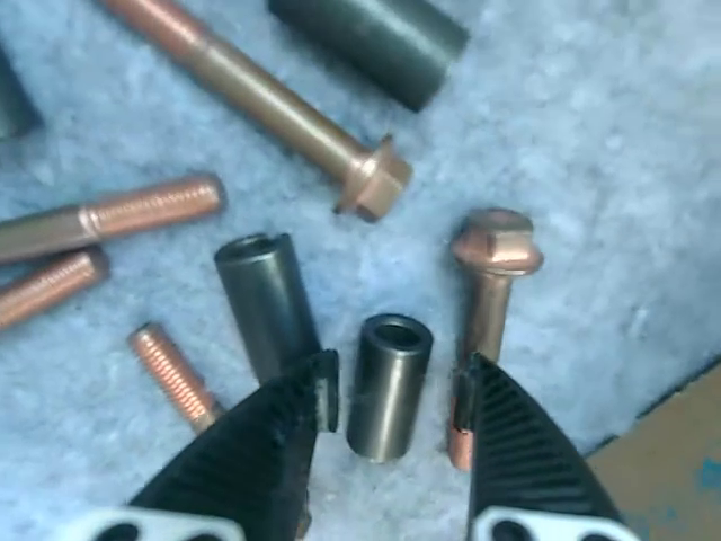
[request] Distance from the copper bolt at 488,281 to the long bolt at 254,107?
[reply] Measured in 3D, the distance from the long bolt at 254,107 to the copper bolt at 488,281 is 6.1cm.
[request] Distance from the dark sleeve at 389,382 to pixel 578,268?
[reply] Measured in 3D, the distance from pixel 578,268 to the dark sleeve at 389,382 is 5.1cm.
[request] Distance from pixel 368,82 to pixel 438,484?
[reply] Measured in 3D, the distance from pixel 438,484 to pixel 368,82 is 11.2cm.
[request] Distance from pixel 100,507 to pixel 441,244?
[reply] Measured in 3D, the distance from pixel 441,244 to pixel 100,507 is 13.4cm.
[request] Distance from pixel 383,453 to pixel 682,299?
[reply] Measured in 3D, the distance from pixel 682,299 to pixel 383,453 is 8.1cm.
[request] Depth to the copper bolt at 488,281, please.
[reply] The camera depth at the copper bolt at 488,281 is 11.2cm.
